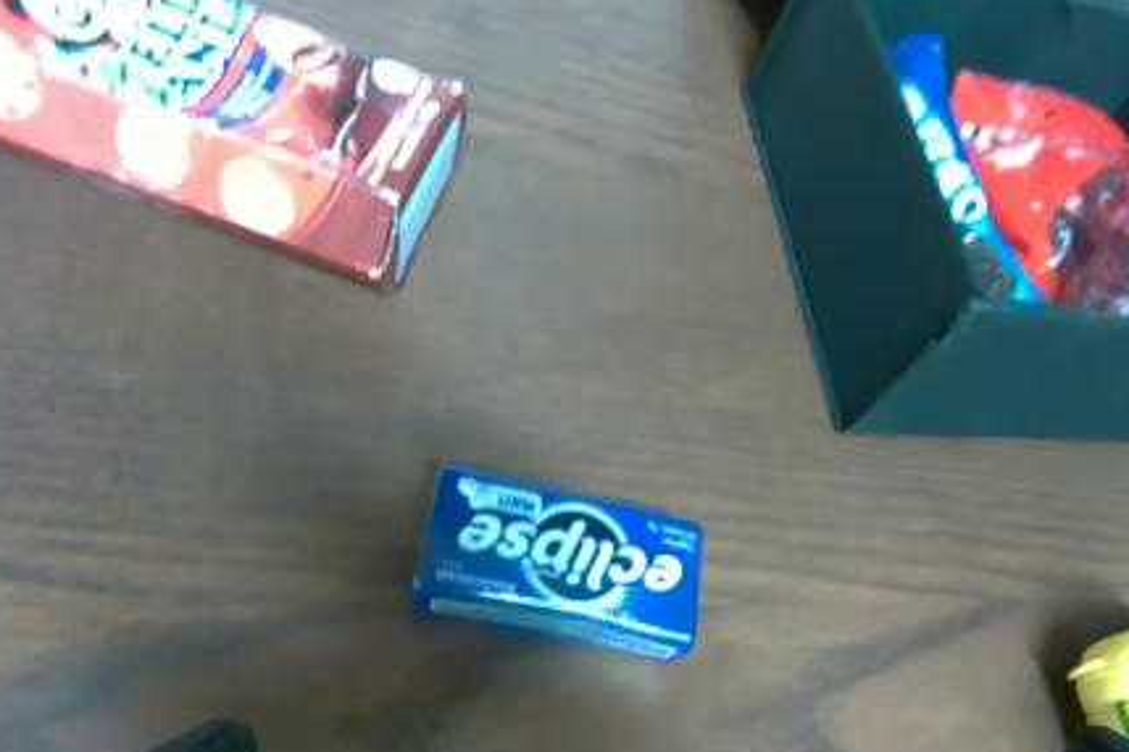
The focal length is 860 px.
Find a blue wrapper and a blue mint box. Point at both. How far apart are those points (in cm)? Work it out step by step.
Blue wrapper: at (917, 53), depth ≈ 36.4 cm
Blue mint box: at (553, 561), depth ≈ 22.8 cm
Gap across the image ≈ 24.6 cm
Depth gap = 36.4 − 22.8 = 13.6 cm
Total distance = √(gap across the image² + depth gap²) = √(24.6² + 13.6²) = 28.1 cm
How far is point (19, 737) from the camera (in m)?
0.190
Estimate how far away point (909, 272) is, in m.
0.277
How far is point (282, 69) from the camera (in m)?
0.250
